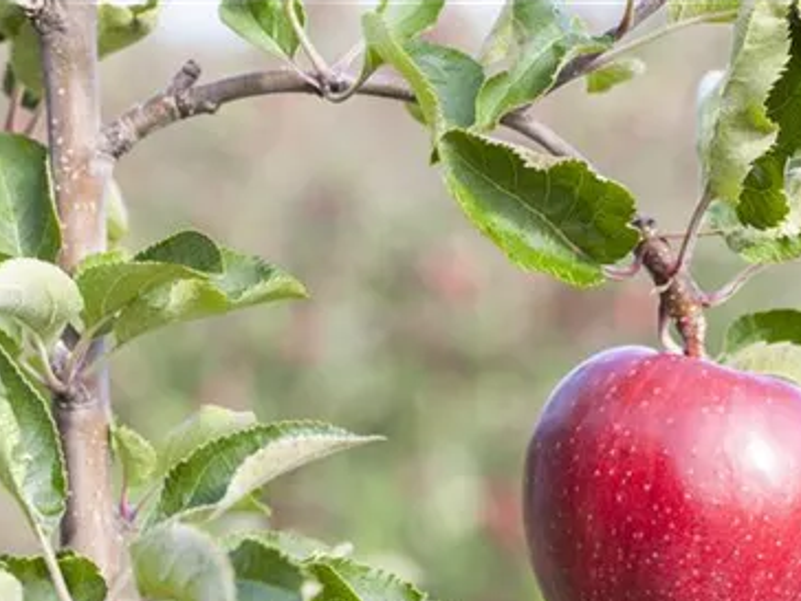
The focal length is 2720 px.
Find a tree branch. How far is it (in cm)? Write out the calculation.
Location: (223, 95)
Endpoints: (104, 128), (403, 84)
Span in pixels = sqrt((403 - 104)^2 + (128 - 84)^2) = 302 px
True span: about 6.6 cm
Distance from the camera = focal length * true span / span in pixels = 2720 * 6.6 / 302 = 59.4 cm
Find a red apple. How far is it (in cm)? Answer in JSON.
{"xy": [692, 511], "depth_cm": 63.0}
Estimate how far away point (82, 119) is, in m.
0.596
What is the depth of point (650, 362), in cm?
64.1
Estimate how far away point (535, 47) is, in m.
0.588
